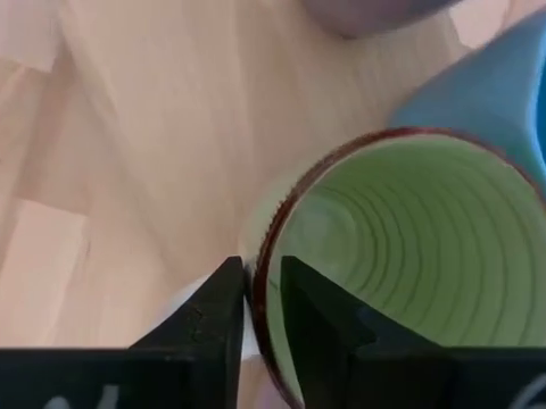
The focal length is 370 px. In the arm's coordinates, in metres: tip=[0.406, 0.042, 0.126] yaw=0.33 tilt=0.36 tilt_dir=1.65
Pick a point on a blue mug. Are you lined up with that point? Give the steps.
Blue mug: pixel (514, 96)
Spot straight below the gripper: (234, 239)
Offset right in the image ≈ 0.075 m
Offset up in the image ≈ 0.052 m
Image right, in the arm's axes = (cos(yaw), sin(yaw)) = (cos(0.33), sin(0.33)) = (0.946, 0.324)
Image up, in the arm's axes = (-sin(yaw), cos(yaw)) = (-0.324, 0.946)
Move = offset right × image right + offset up × image up = 0.075 × (0.946, 0.324) + 0.052 × (-0.324, 0.946) = (0.054, 0.073) m
New position = tip + move = (0.406, 0.042) + (0.054, 0.073) = (0.460, 0.115) m
Distance to move = √(0.054² + 0.073²) = 0.091 m
Lined up (within 0.02 m)? 0.091 ≥ 0.02, so no
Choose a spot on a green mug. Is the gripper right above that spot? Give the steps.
Green mug: pixel (413, 216)
Spot straight below the gripper: (234, 239)
Offset right in the image ≈ 0.063 m
Offset up in the image ≈ 0.014 m
Image right, in the arm's axes = (cos(yaw), sin(yaw)) = (cos(0.33), sin(0.33)) = (0.946, 0.324)
Image up, in the arm's axes = (-sin(yaw), cos(yaw)) = (-0.324, 0.946)
Move = offset right × image right + offset up × image up = 0.063 × (0.946, 0.324) + 0.014 × (-0.324, 0.946) = (0.055, 0.034) m
New position = tip + move = (0.406, 0.042) + (0.055, 0.034) = (0.461, 0.076) m
Distance to move = √(0.055² + 0.034²) = 0.065 m
Lined up (within 0.02 m)? 0.065 ≥ 0.02, so no
